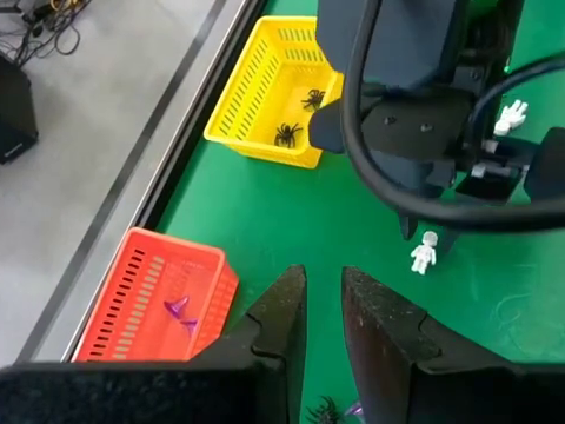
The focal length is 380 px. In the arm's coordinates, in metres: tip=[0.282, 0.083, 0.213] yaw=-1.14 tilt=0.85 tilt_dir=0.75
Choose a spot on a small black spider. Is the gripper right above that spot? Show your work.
Small black spider: at (287, 131)
Going straight down, the gripper lands at: (395, 354)
Offset right in the picture ≈ -0.084 m
Offset up in the picture ≈ 0.222 m
Picture right, in the arm's axes = (cos(yaw), sin(yaw)) = (cos(-1.14), sin(-1.14)) = (0.418, -0.909)
Picture up, in the arm's axes = (-sin(yaw), cos(yaw)) = (0.909, 0.418)
Move = offset right × picture right + offset up × picture up = -0.084 × (0.418, -0.909) + 0.222 × (0.909, 0.418) = (0.167, 0.169) m
Goal = tip + move = (0.282, 0.083) + (0.167, 0.169) = (0.449, 0.252) m
Length of the move = √(0.167² + 0.169²) = 0.238 m
Lined up (within 0.02 m)? 0.238 ≥ 0.02, so no
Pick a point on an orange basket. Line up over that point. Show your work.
Orange basket: at (157, 322)
Going straight down, the gripper lands at: (395, 354)
Offset right in the picture ≈ -0.224 m
Offset up in the picture ≈ 0.036 m
Picture right, in the arm's axes = (cos(yaw), sin(yaw)) = (cos(-1.14), sin(-1.14)) = (0.418, -0.909)
Picture up, in the arm's axes = (-sin(yaw), cos(yaw)) = (0.909, 0.418)
Move = offset right × picture right + offset up × picture up = -0.224 × (0.418, -0.909) + 0.036 × (0.909, 0.418) = (-0.061, 0.219) m
Goal = tip + move = (0.282, 0.083) + (-0.061, 0.219) = (0.221, 0.302) m
Length of the move = √((-0.061)² + 0.219²) = 0.227 m
Already lined up (within 0.02 m)? 0.227 ≥ 0.02, so no
